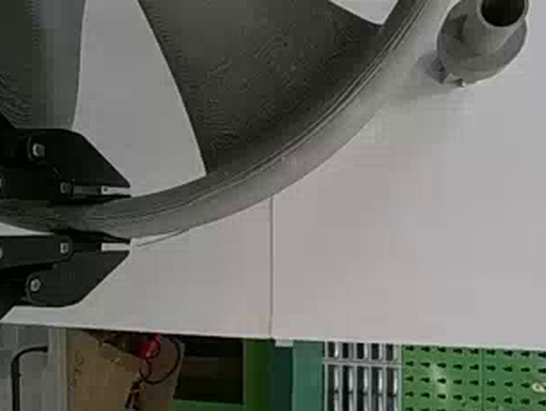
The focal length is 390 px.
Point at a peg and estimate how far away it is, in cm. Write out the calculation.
Position in the image: (482, 41)
Edge pixels: (438, 41), (523, 41)
Size in pixels = 523 − 438 = 85 px
Actual size ≈ 6.8 cm
Depth = focal length × actual size ÷ size in pixels = 390 × 6.8 ÷ 85 = 31.2 cm
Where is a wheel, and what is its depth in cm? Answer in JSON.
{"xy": [261, 176], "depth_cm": 12.1}
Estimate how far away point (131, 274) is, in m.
0.456
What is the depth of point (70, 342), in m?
0.814
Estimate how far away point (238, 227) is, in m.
0.436
